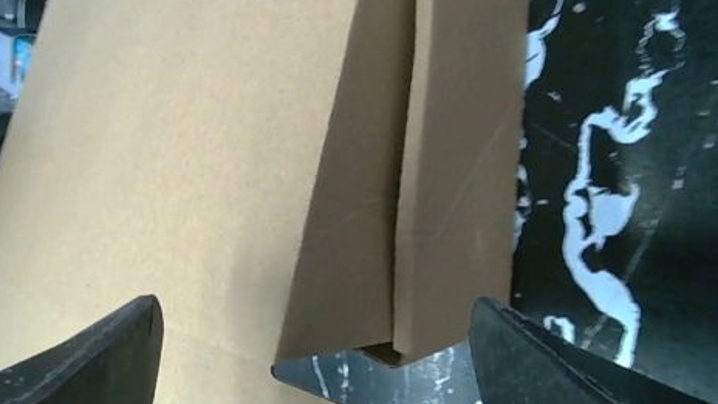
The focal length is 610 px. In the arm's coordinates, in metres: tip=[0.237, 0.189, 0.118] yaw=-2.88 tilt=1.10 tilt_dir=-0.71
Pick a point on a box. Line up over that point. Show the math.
Box: pixel (262, 138)
Where the gripper would land: (404, 295)
Error right in the picture ≈ -0.027 m
Error up in the picture ≈ 0.045 m
Picture right, in the arm's axes = (cos(yaw), sin(yaw)) = (cos(-2.88), sin(-2.88)) = (-0.966, -0.259)
Picture up, in the arm's axes = (-sin(yaw), cos(yaw)) = (0.259, -0.966)
Move = error right * picture right + error up * picture up = -0.027 * (-0.966, -0.259) + 0.045 * (0.259, -0.966) = (0.038, -0.036) m
Goal = tip + move = (0.237, 0.189) + (0.038, -0.036) = (0.275, 0.153) m
Length of the move = sqrt(0.038^2 + (-0.036)^2) = 0.052 m
Already lined up (within 0.02 m)? 0.052 >= 0.02, so no
